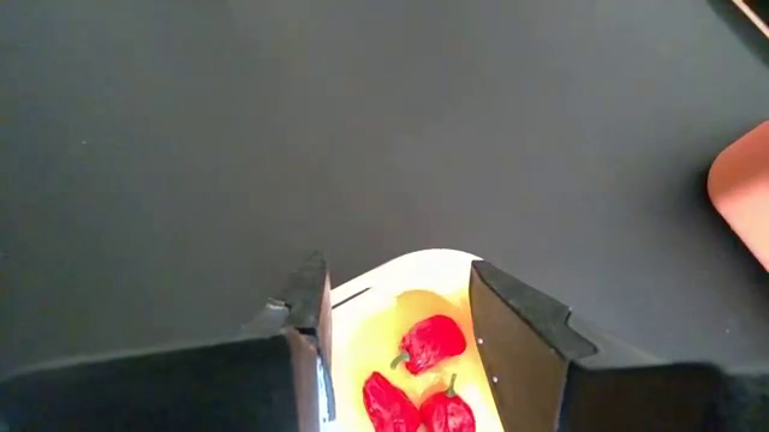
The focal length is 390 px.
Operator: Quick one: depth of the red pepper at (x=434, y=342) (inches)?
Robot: Its depth is about 8.1 in.
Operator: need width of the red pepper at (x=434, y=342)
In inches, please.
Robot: Just about 0.9 in.
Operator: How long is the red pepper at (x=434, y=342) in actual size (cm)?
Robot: Roughly 3.9 cm at its longest.
